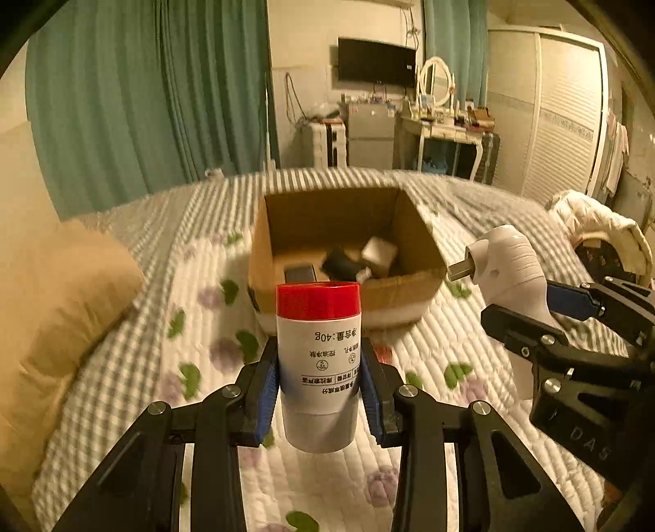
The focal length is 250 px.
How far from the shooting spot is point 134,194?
112.9 centimetres

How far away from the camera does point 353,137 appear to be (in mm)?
1704

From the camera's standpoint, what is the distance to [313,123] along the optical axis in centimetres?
168.3

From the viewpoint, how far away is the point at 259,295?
241mm

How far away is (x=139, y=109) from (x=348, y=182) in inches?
63.79

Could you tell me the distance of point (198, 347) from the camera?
285 millimetres

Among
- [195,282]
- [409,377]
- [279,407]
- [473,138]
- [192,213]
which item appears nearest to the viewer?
[279,407]

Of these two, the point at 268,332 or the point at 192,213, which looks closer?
the point at 268,332

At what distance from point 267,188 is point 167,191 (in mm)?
305

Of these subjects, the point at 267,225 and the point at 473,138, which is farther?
the point at 473,138

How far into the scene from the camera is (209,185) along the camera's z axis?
576 mm

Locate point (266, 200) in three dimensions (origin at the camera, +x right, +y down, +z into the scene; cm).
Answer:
(-7.7, -11.9, 35.8)

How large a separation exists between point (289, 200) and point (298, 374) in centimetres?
31.7

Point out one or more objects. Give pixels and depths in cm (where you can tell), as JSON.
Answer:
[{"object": "white garment", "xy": [594, 225]}, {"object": "red cap", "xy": [319, 302], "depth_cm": 8.5}, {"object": "tan pillow", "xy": [62, 287]}, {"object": "white block", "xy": [381, 254], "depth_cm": 38.0}, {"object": "open cardboard box", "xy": [418, 287], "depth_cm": 25.5}]

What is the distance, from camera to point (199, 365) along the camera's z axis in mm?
269

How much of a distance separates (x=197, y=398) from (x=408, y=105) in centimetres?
242.7

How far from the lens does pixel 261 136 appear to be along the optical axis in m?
1.954

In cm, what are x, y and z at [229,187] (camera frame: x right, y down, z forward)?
(-21.9, -22.9, 56.8)
